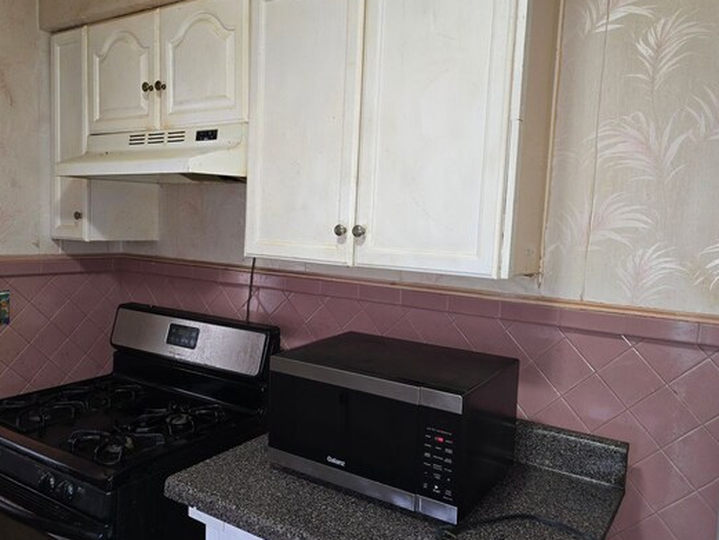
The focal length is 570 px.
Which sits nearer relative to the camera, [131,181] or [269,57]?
[269,57]

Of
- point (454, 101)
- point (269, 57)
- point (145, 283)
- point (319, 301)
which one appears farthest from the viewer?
point (145, 283)

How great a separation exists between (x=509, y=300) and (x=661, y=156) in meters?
0.46

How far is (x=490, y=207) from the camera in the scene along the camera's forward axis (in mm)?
1166

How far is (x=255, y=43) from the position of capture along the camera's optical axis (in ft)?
4.76

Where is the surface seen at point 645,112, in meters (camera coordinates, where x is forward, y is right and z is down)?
(1.27, 0.63, -0.35)

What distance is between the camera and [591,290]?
1.34m

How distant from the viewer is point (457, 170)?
3.93ft

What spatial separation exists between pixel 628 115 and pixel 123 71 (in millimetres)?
1407

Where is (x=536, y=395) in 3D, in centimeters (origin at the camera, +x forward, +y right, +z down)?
(142, 44, 31)

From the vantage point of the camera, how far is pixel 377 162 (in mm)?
1294

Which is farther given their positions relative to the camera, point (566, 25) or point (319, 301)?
point (319, 301)

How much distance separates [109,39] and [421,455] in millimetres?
1532

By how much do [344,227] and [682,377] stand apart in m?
0.81

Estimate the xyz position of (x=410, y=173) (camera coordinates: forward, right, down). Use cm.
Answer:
(126, 11, -21)

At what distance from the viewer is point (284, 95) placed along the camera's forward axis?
1.41 meters

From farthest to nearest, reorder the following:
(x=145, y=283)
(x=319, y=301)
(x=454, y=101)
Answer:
1. (x=145, y=283)
2. (x=319, y=301)
3. (x=454, y=101)

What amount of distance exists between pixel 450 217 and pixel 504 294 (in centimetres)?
33

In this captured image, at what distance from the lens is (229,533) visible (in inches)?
46.5

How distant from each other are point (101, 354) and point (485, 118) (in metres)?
1.79

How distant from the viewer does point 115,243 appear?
2224 millimetres

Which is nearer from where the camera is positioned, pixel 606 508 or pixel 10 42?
pixel 606 508

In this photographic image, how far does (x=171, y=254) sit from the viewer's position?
82.5 inches
